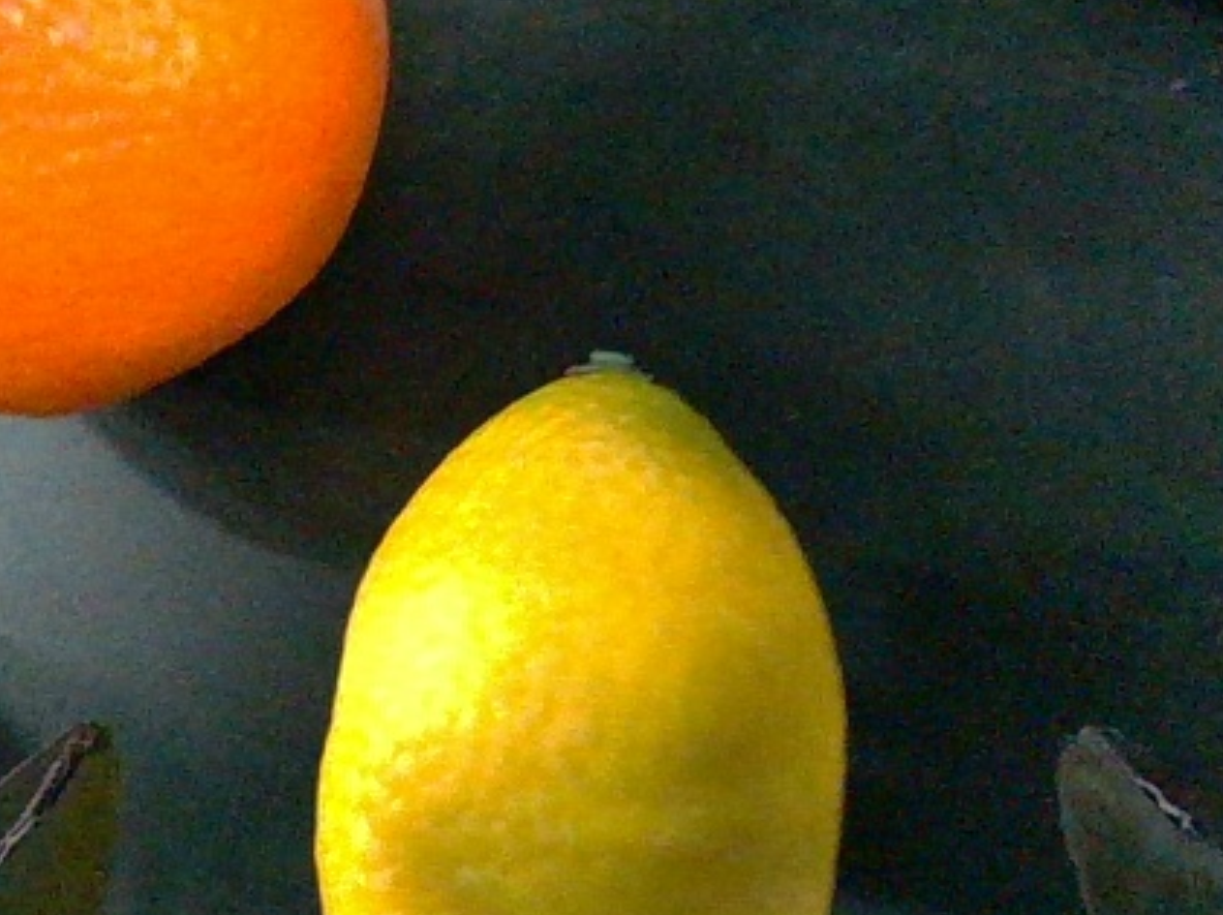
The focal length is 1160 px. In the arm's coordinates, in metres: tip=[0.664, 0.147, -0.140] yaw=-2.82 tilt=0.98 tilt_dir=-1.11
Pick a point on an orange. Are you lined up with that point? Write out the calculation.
Orange: at (15, 76)
Going straight down, the gripper lands at: (575, 770)
Gap right in the picture ≈ -0.045 m
Gap up in the picture ≈ 0.055 m
Picture right, in the arm's axes = (cos(yaw), sin(yaw)) = (cos(-2.82), sin(-2.82)) = (-0.949, -0.316)
Picture up, in the arm's axes = (-sin(yaw), cos(yaw)) = (0.316, -0.949)
Move = gap right · picture right + gap up · picture up = -0.045 · (-0.949, -0.316) + 0.055 · (0.316, -0.949) = (0.060, -0.038) m
New position = tip + move = (0.664, 0.147) + (0.060, -0.038) = (0.724, 0.109) m
Distance to move = √(0.060² + (-0.038)²) = 0.071 m
Lined up (within 0.02 m)? 0.071 ≥ 0.02, so no
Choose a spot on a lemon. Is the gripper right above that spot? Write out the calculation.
Lemon: at (585, 750)
Going straight down, the gripper lands at: (575, 770)
Gap right in the picture ≈ 0.001 m
Gap up in the picture ≈ 0.001 m
Picture right, in the arm's axes = (cos(yaw), sin(yaw)) = (cos(-2.82), sin(-2.82)) = (-0.949, -0.316)
Picture up, in the arm's axes = (-sin(yaw), cos(yaw)) = (0.316, -0.949)
Move = gap right · picture right + gap up · picture up = 0.001 · (-0.949, -0.316) + 0.001 · (0.316, -0.949) = (-0.001, -0.001) m
New position = tip + move = (0.664, 0.147) + (-0.001, -0.001) = (0.663, 0.146) m
Distance to move = √((-0.001)² + (-0.001)²) = 0.001 m
Lined up (within 0.02 m)? 0.001 < 0.02, so yes
